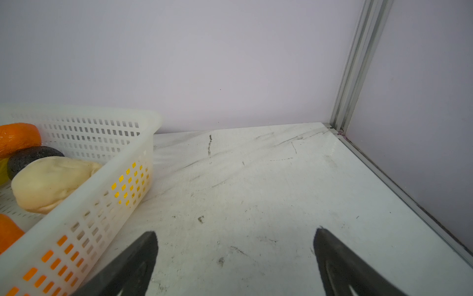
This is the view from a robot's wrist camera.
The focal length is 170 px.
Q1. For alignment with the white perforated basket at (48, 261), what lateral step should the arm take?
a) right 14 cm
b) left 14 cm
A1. b

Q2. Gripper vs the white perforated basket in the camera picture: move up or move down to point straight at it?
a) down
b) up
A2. a

